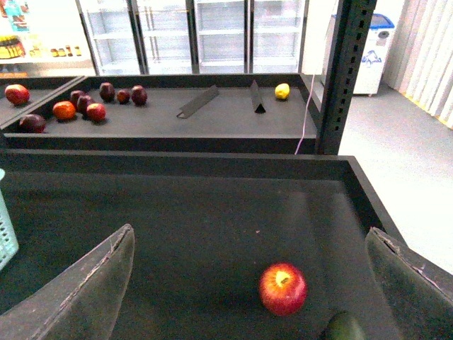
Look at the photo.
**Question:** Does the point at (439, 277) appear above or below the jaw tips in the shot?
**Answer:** below

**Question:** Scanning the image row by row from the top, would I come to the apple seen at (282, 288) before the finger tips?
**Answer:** no

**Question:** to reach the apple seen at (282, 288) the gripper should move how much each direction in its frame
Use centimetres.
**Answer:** 8.3cm to the right, 32.3cm down and 22.7cm forward

